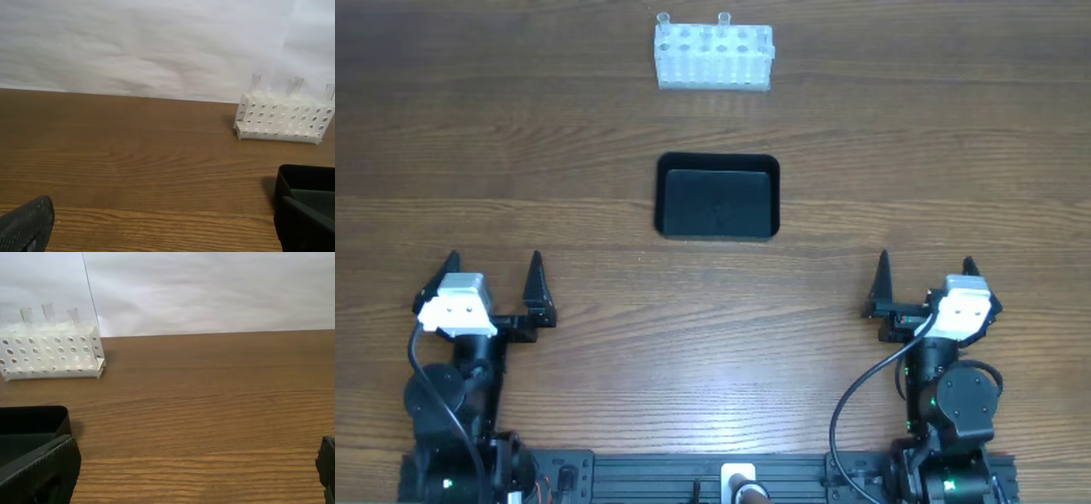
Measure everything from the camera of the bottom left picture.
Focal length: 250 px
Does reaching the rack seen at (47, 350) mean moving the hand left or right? left
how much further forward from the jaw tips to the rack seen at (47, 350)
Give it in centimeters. 29.8
